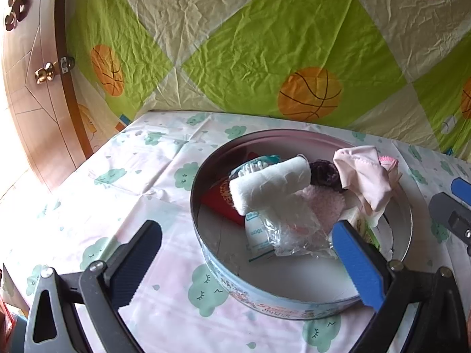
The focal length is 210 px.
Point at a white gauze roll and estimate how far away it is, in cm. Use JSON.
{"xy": [256, 190], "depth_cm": 17.5}
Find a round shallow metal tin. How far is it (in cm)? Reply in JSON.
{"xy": [290, 287], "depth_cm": 18.0}
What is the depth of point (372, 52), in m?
0.34
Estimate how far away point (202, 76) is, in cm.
44.8
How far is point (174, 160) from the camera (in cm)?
36.4
